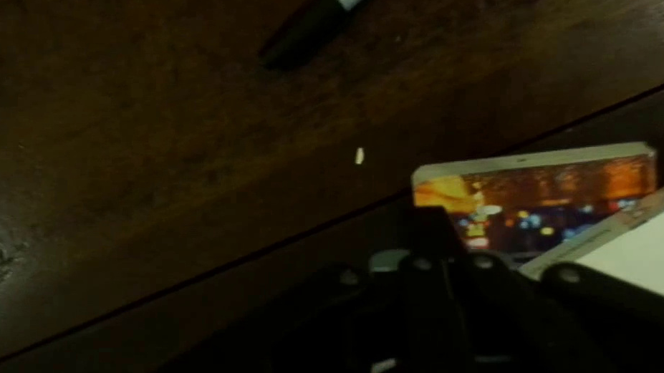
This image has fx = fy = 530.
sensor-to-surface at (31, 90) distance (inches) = 12.7
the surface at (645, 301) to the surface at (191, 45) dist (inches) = 10.0
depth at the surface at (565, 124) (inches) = 10.1
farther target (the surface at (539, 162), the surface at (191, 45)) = surface at (191, 45)
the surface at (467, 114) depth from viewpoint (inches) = 10.4
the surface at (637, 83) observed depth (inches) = 9.7
